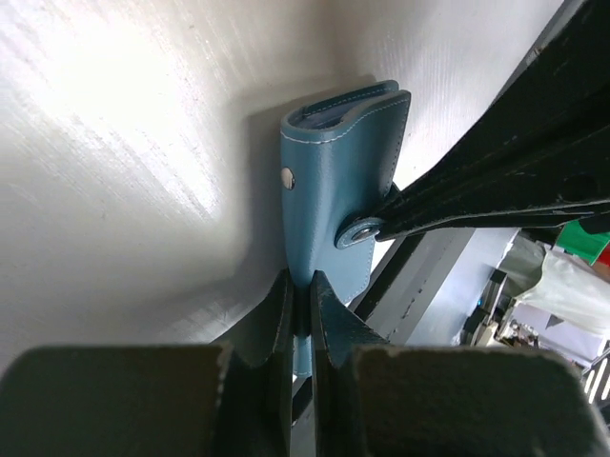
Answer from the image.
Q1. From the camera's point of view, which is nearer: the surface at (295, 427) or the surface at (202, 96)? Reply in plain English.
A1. Between the surface at (295, 427) and the surface at (202, 96), the one closer to the camera is the surface at (202, 96).

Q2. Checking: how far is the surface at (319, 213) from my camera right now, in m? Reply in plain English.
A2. Relative to the camera, the surface at (319, 213) sits at a depth of 0.118 m.

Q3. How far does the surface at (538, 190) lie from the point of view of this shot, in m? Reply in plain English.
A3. The camera is separated from the surface at (538, 190) by 0.115 m.

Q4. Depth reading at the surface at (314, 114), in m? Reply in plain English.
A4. The estimated depth of the surface at (314, 114) from the camera is 0.121 m.

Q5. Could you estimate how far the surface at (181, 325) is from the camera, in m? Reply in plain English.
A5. The picture puts the surface at (181, 325) at a depth of 0.122 m.

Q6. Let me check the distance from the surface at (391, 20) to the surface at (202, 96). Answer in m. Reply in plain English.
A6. The real-world distance between the surface at (391, 20) and the surface at (202, 96) is approximately 0.094 m.

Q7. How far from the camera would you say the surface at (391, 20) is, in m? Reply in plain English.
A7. The depth of the surface at (391, 20) is 0.148 m.

